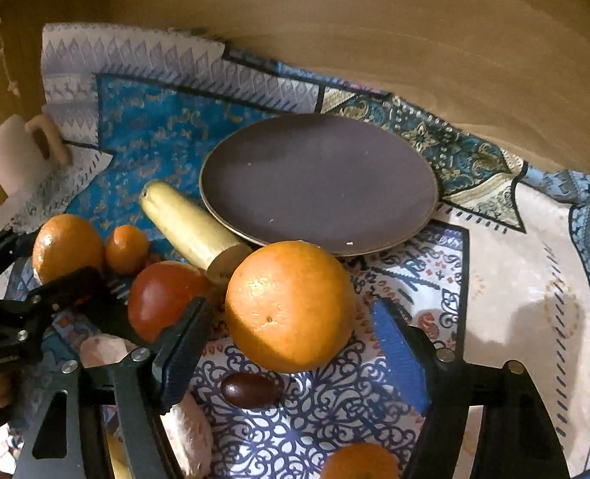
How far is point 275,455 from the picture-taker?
0.098 metres

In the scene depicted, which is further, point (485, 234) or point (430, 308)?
point (485, 234)

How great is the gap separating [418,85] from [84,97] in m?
0.381

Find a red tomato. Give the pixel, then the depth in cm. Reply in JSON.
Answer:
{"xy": [166, 299], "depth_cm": 11.6}

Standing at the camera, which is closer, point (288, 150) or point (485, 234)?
point (485, 234)

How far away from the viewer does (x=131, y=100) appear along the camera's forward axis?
8.96 inches

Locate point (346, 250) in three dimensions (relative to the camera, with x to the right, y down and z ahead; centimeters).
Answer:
(2.9, 0.6, 14.9)

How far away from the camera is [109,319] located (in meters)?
0.148

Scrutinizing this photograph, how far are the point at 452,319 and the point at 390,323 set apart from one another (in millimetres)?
88

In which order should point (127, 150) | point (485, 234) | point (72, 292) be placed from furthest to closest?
point (127, 150), point (485, 234), point (72, 292)

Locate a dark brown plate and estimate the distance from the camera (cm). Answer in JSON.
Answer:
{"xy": [320, 181], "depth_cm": 22.0}

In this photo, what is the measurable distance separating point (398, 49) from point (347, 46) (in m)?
0.055

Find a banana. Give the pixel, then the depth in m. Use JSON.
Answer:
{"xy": [190, 226], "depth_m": 0.157}

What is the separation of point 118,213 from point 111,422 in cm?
18.8

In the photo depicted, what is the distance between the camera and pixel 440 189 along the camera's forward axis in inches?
8.61

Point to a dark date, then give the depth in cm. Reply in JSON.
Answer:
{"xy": [250, 390], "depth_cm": 11.2}

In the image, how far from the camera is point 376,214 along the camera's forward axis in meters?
0.184

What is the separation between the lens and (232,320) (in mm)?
114

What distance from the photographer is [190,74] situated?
22.2cm

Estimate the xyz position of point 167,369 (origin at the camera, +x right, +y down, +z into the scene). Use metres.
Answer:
(-0.036, 0.037, 0.063)

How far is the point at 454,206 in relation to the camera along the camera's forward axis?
20.1 cm
